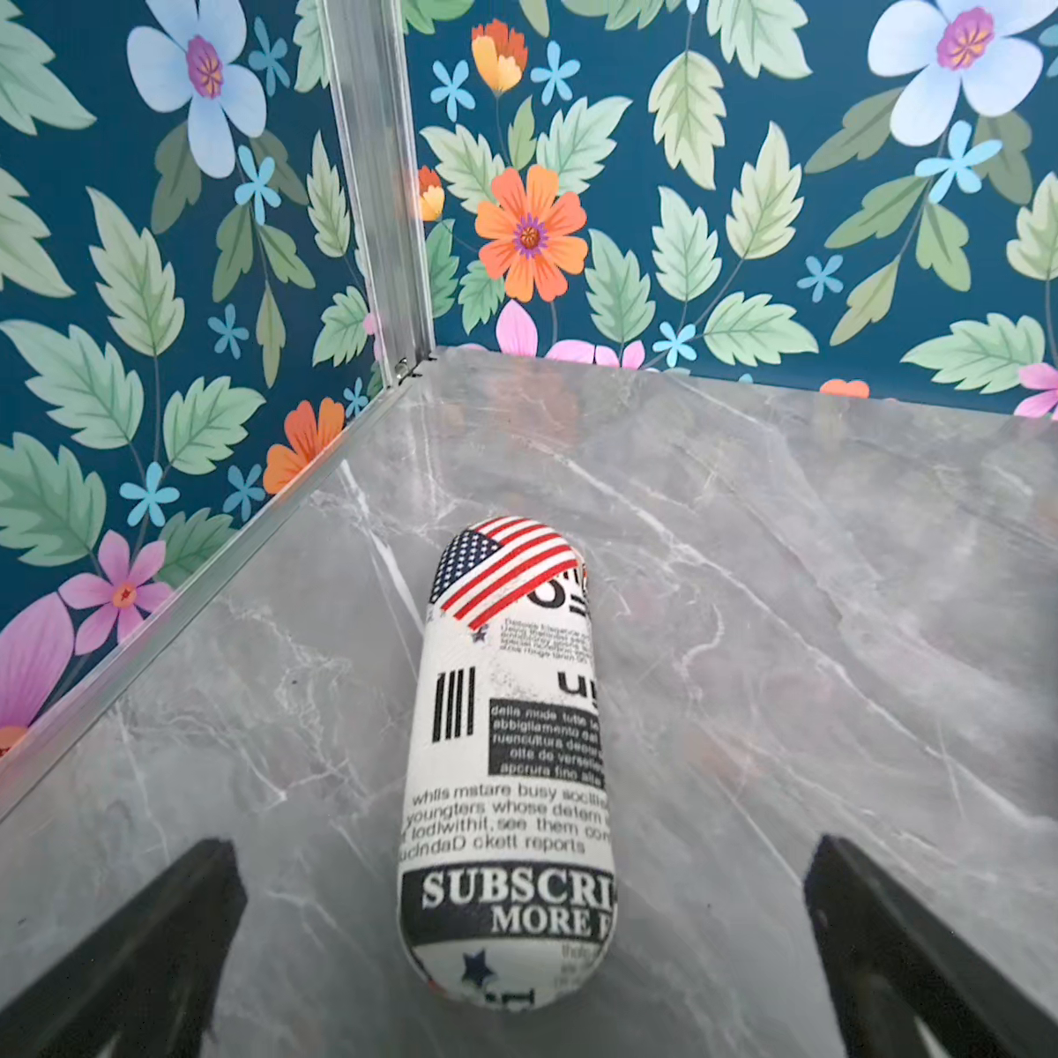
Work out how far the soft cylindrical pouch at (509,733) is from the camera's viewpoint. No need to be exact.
about 17 centimeters
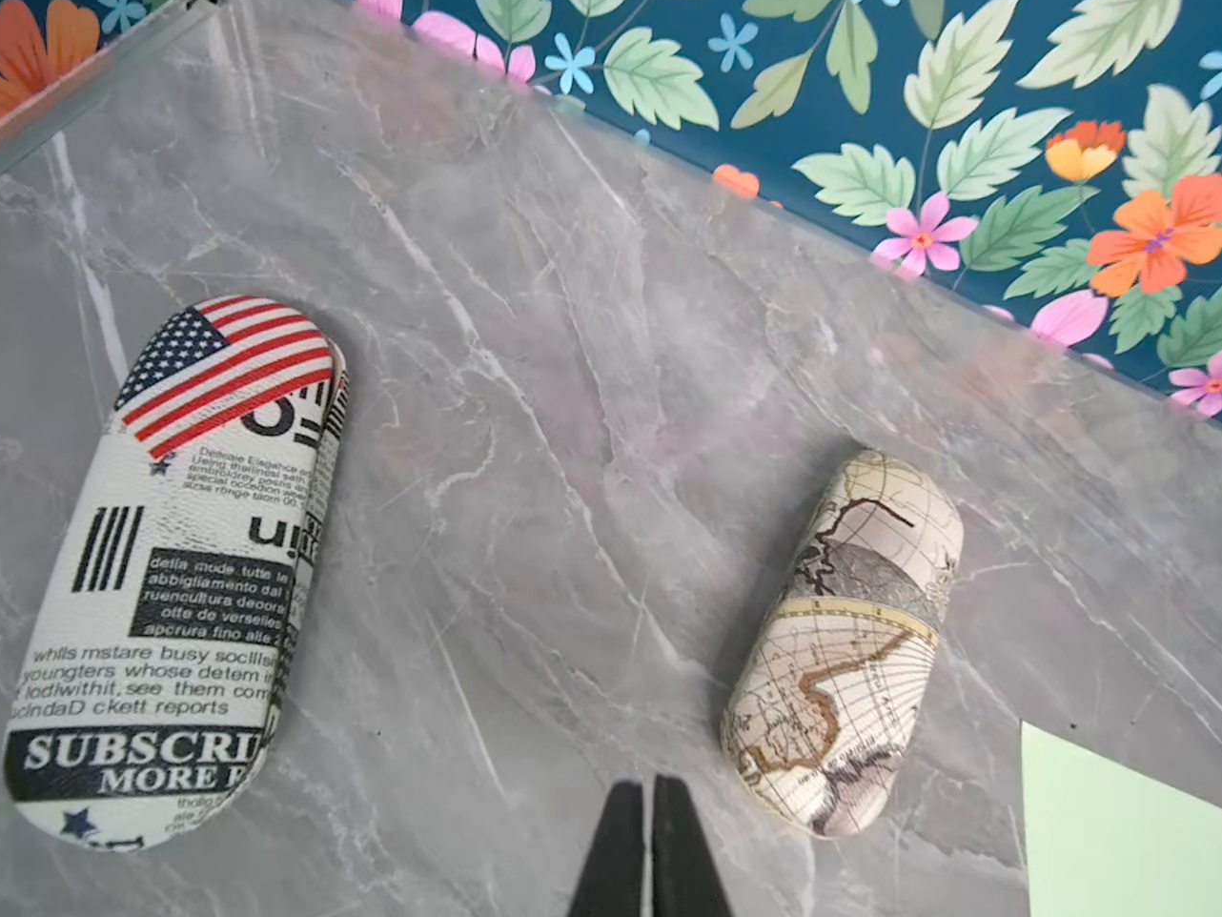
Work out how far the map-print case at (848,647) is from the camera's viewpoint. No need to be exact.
about 24 centimeters
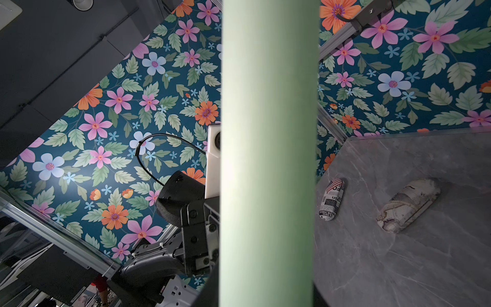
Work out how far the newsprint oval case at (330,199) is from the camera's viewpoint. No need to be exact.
about 62 centimeters
